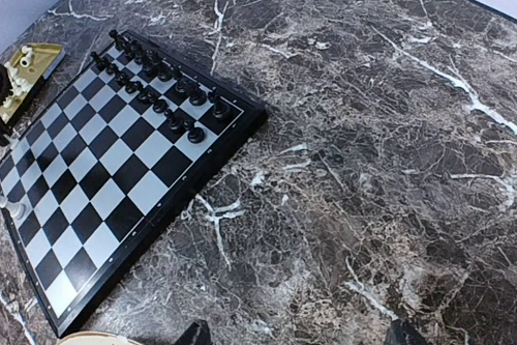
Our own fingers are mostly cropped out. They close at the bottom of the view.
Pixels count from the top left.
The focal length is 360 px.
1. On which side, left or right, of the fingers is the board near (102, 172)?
Looks like left.
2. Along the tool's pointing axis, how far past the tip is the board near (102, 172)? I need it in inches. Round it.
8 in in the pointing direction.
